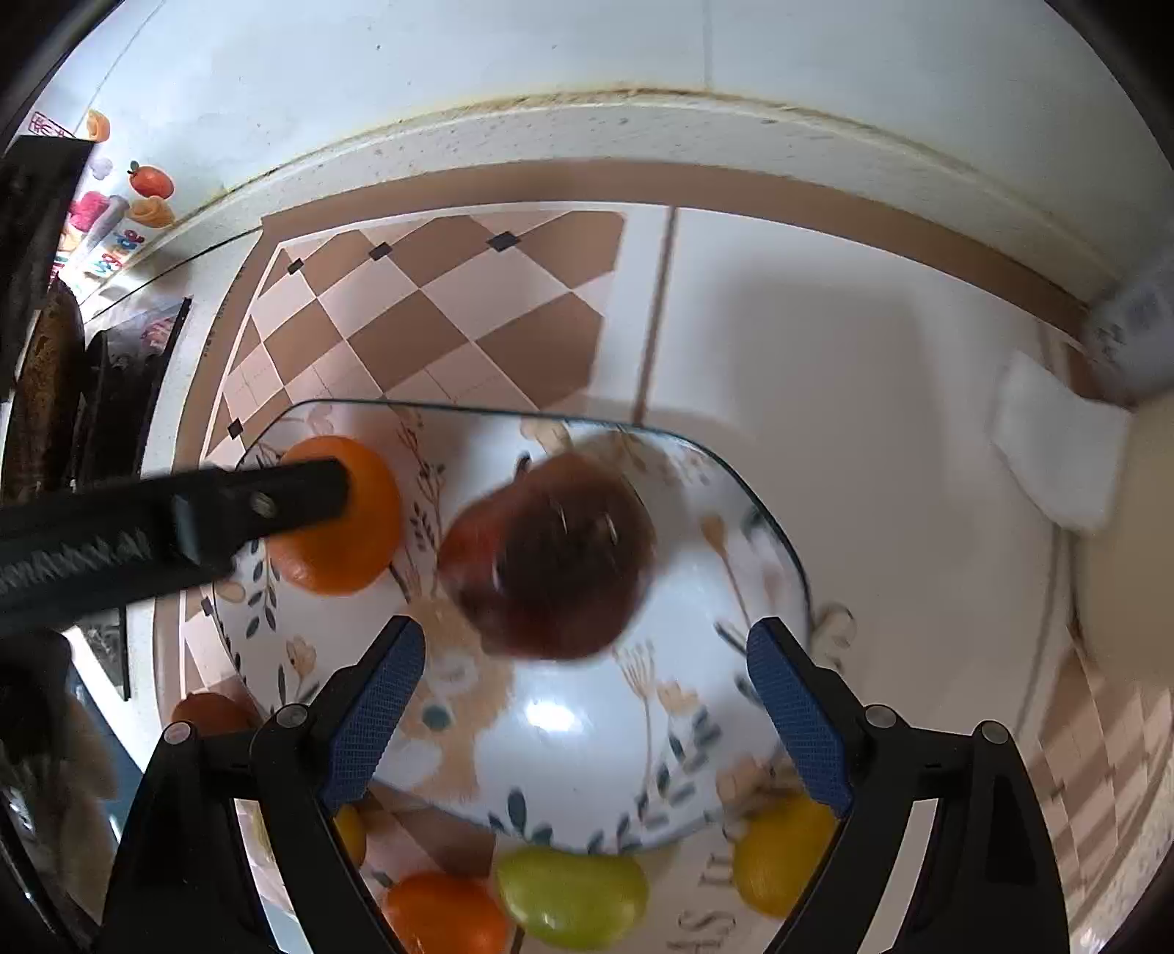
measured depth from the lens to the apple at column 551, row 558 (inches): 4
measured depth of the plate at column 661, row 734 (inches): 6
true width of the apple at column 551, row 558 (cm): 6
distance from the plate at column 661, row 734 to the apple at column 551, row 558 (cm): 9
